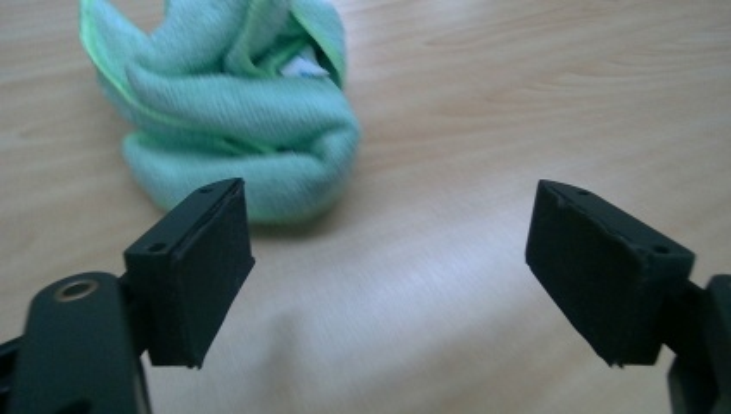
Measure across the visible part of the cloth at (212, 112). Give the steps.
True size ≈ 9.8 cm
Edges: (119, 112), (352, 112)
Size in the image = 352 - 119 = 233 px
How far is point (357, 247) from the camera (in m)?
0.153
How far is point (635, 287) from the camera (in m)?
0.070
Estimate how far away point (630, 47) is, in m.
0.235
